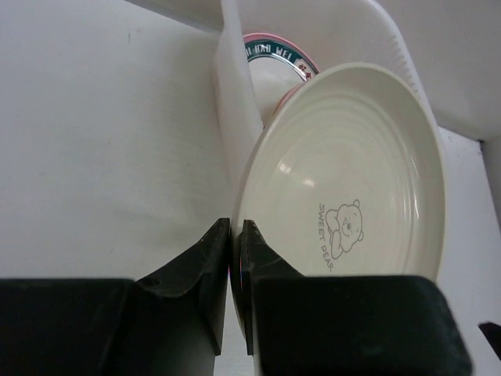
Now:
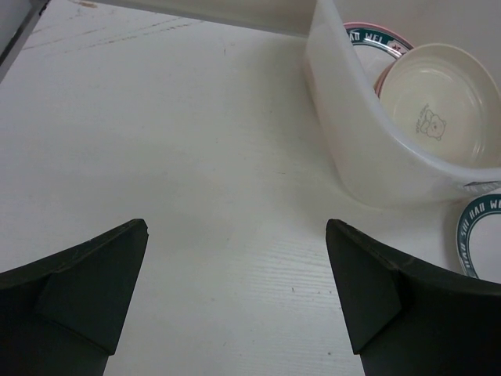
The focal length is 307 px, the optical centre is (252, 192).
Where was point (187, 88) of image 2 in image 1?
[78, 75]
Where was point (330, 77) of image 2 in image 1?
[230, 99]
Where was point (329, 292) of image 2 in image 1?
hidden
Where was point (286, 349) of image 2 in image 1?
hidden
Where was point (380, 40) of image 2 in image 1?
[288, 57]
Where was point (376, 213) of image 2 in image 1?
hidden
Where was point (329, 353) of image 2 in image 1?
hidden
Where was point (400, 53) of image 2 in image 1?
[305, 73]
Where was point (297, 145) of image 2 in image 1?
[195, 154]
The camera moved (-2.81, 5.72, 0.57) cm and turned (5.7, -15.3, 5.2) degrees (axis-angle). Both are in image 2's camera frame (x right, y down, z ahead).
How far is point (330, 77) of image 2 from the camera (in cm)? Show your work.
In image 1: (230, 99)
Lens distortion: small
Without the rotation = (230, 99) rotated by (-5.7, 15.3, -5.2) degrees = (305, 129)
Parallax in y = 129 - 77 = 52 px
Pixels from centre = 129 - 192 = -63 px
Depth = (focal length * move down - pixels from centre * move ahead) / parallax = (307 * 5.72 - (-63) * 0.57) / 52 = (1756.04 - (-35.91)) / 52 = 1791.95 / 52 = 34.5 cm
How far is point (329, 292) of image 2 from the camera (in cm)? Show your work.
In image 1: hidden, so can't triangulate
Depth ≈ 34.4 cm
